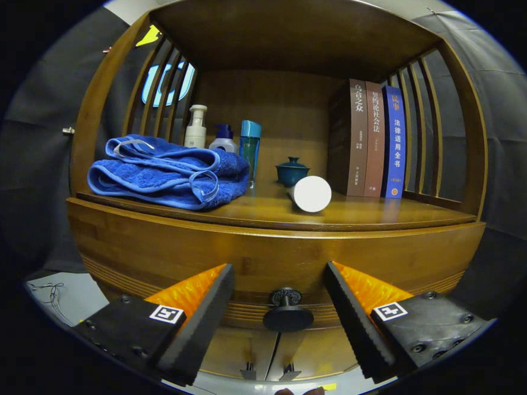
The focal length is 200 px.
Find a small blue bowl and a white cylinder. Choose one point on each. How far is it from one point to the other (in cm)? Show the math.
Small blue bowl: at (291, 171), depth ≈ 37.4 cm
White cylinder: at (310, 193), depth ≈ 18.9 cm
Offset in the image plane ≈ 4.3 cm
Depth offset = 37.4 − 18.9 = 18.5 cm
Total distance = √(offset in the image plane² + depth offset²) = √(4.3² + 18.5²) = 19.0 cm
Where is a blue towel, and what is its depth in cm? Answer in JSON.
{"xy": [169, 174], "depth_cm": 16.4}
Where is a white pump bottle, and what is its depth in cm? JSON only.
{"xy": [195, 129], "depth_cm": 34.6}
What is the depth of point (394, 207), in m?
0.231
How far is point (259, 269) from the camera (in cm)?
13.4
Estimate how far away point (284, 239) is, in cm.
13.3
